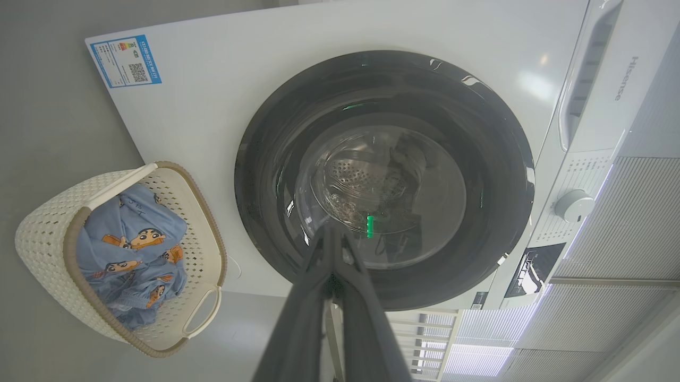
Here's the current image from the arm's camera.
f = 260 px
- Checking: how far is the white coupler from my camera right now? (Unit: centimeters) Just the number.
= white coupler not found
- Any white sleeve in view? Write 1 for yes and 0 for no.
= 0
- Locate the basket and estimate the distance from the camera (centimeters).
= (48, 233), 29.3 centimeters
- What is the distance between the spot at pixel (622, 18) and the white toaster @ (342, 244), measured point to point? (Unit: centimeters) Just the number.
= not in view
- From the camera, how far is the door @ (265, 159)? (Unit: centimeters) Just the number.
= 40.3
